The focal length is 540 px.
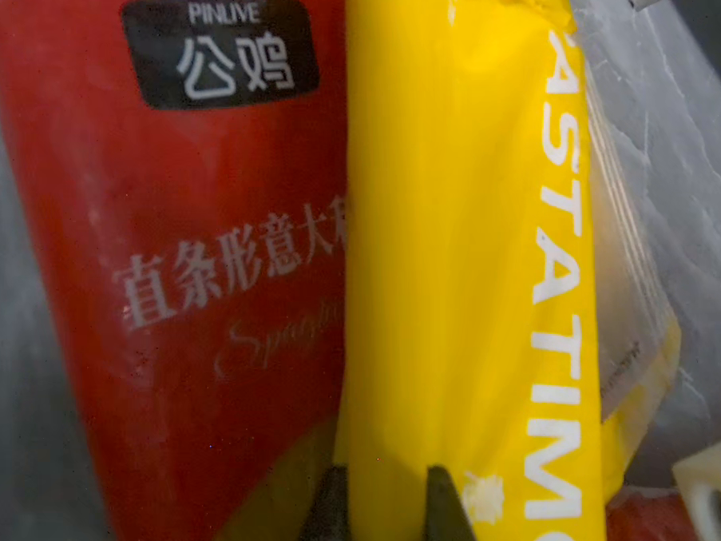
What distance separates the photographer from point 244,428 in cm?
10.0

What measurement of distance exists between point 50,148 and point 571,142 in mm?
96

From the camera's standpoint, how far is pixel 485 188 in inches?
3.72

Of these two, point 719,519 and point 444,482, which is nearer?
point 444,482

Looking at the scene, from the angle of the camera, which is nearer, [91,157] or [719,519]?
[91,157]

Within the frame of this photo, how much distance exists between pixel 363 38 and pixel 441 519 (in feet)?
0.22

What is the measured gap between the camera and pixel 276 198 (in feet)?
0.33

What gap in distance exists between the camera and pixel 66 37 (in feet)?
0.29

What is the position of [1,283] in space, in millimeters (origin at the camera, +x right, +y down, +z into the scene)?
(-69, 1, 110)

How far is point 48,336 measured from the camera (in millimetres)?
114

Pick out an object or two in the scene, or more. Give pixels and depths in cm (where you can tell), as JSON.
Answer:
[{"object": "long yellow spaghetti pack", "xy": [450, 204]}, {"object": "red spaghetti pack", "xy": [167, 204], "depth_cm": 9.3}]

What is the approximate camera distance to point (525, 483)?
3.77 inches

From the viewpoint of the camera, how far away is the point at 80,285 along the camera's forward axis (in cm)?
9.1

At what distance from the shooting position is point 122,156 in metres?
0.09

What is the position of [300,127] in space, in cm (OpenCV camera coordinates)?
(-1.2, -2.7, 10.5)

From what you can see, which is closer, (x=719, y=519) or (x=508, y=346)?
(x=508, y=346)

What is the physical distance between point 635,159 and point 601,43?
52mm
